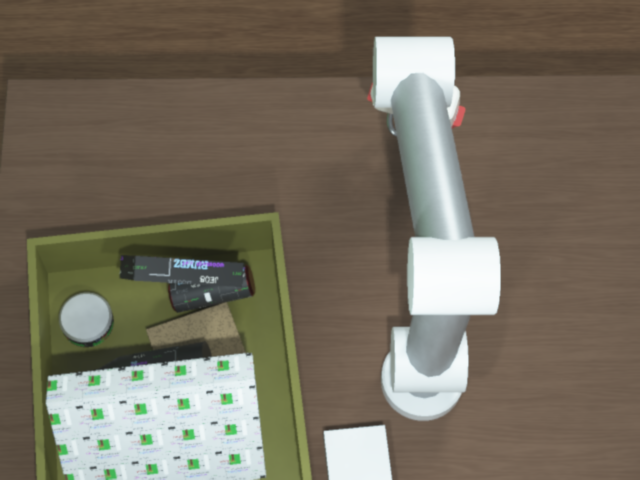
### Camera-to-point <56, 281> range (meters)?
Roughly 2.19 m.

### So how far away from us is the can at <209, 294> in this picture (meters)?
Roughly 2.11 m.

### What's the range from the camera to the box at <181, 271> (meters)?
Roughly 1.99 m.

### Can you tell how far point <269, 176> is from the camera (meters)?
Roughly 2.28 m.

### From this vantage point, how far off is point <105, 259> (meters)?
Roughly 2.17 m.

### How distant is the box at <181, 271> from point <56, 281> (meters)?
Roughly 0.31 m.

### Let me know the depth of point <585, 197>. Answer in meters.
Roughly 2.27 m.

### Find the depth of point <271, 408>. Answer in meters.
Roughly 2.11 m.

